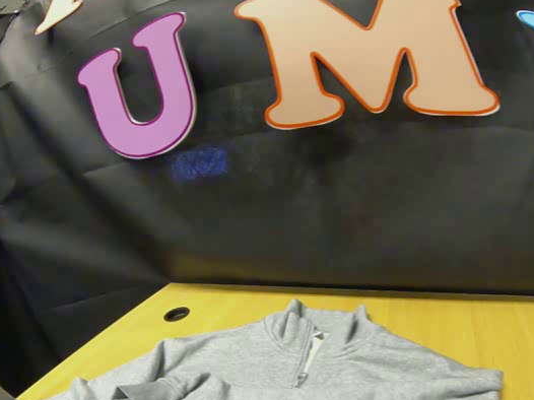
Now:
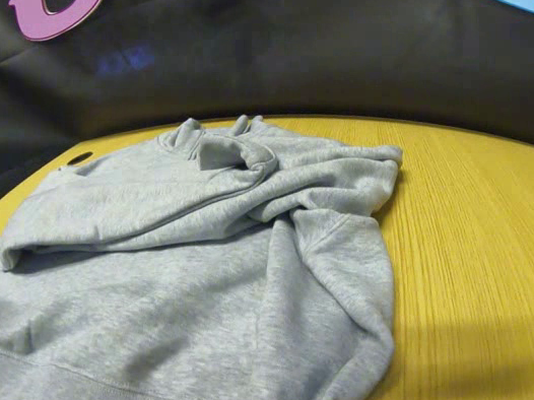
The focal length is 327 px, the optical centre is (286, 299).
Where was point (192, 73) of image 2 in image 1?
[291, 238]
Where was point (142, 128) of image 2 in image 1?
[238, 285]
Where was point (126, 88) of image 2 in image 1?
[222, 243]
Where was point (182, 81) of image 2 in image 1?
[280, 245]
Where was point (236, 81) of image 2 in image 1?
[336, 253]
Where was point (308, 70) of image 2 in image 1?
[407, 246]
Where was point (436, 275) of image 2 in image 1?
out of view
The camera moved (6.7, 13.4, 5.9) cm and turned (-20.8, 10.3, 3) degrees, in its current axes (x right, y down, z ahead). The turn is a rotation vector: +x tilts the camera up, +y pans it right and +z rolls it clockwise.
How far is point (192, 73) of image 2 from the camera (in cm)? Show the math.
In image 1: (291, 238)
Lens distortion: too large to triangulate
Depth ~ 42.9 cm
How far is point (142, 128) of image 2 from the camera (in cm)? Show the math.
In image 1: (238, 285)
Lens distortion: too large to triangulate
Depth ~ 53.7 cm
